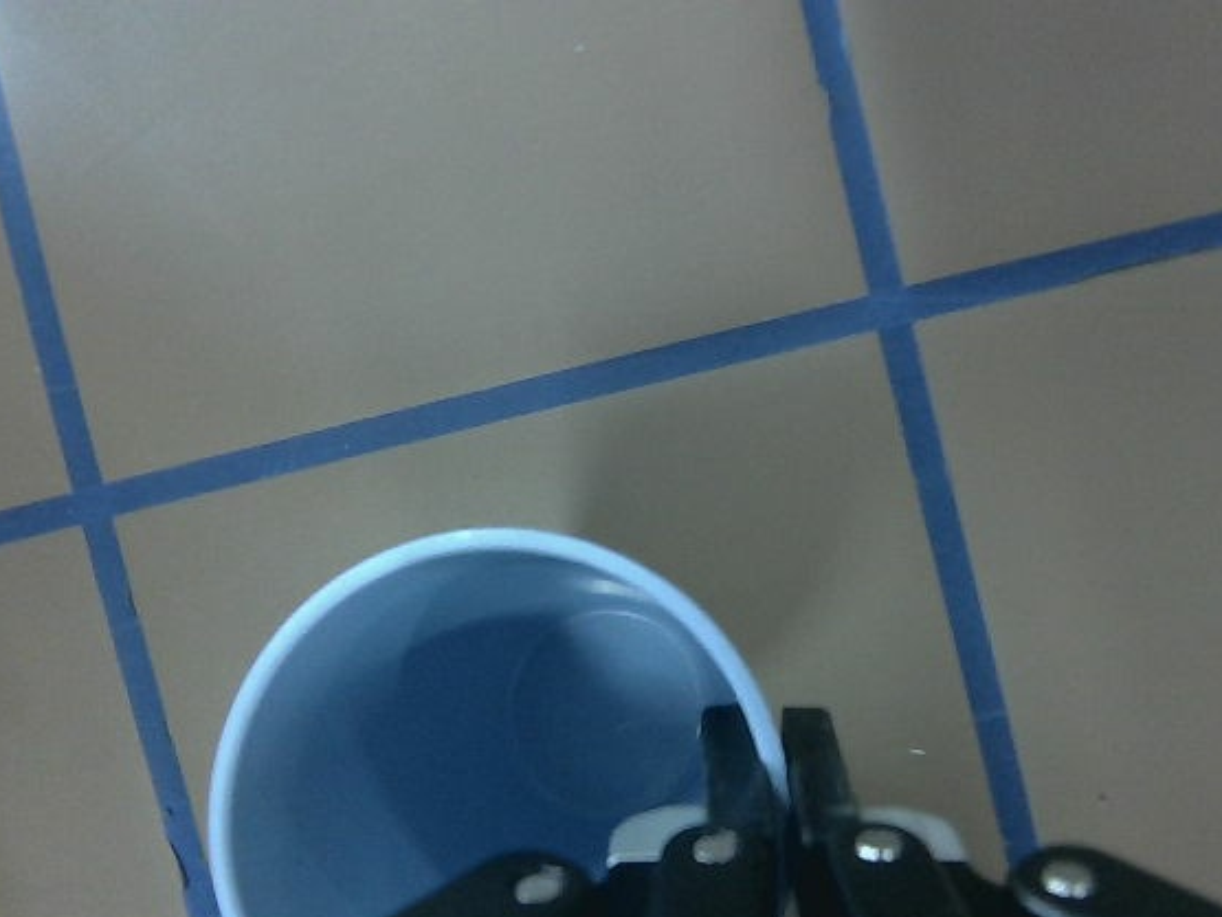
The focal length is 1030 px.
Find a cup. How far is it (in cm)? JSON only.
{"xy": [491, 691], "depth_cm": 23.2}
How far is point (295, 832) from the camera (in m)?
0.167
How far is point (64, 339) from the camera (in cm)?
29.9
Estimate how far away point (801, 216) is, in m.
0.282
